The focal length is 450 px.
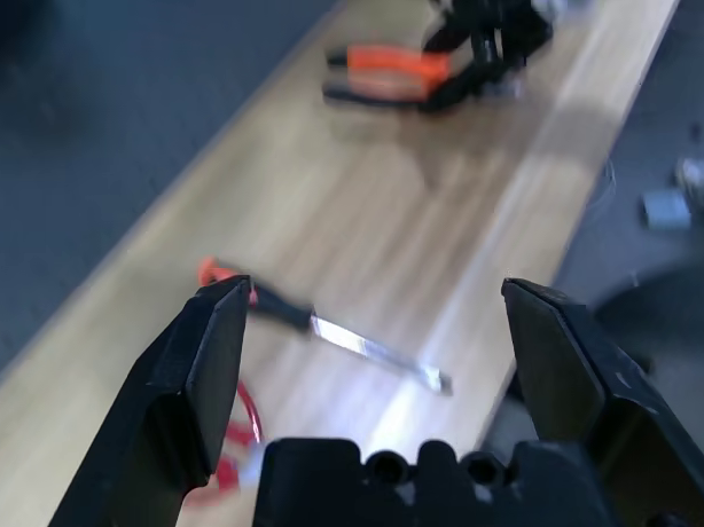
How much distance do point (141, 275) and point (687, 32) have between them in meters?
1.53

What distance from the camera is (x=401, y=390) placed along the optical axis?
10.79 inches

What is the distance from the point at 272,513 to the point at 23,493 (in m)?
0.30

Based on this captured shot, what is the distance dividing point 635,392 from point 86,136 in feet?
1.03

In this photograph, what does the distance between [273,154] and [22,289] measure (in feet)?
0.67

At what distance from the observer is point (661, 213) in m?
0.95

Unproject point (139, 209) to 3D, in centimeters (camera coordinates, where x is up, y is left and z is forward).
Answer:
(4.1, 16.1, 34.1)

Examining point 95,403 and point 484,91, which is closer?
point 95,403

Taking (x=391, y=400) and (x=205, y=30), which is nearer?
(x=391, y=400)

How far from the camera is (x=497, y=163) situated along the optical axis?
1.160 feet

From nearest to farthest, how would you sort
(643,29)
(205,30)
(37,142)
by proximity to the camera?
(37,142) → (205,30) → (643,29)

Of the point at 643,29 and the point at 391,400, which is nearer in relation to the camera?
the point at 391,400

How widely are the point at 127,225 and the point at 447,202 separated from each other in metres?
0.24

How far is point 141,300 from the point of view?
32.1cm

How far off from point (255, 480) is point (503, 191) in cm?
25.9

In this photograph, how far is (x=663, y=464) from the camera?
2.76 inches

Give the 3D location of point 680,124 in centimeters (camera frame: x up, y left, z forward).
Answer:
(33.2, -78.2, 108.7)

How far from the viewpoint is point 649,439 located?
0.07 m

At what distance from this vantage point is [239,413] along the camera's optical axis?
10.88 inches

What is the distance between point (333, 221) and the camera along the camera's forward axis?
340mm

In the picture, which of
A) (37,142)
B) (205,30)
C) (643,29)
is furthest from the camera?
(643,29)

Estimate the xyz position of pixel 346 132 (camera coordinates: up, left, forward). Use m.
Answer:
(0.110, 0.005, 0.383)

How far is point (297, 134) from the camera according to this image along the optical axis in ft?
1.27
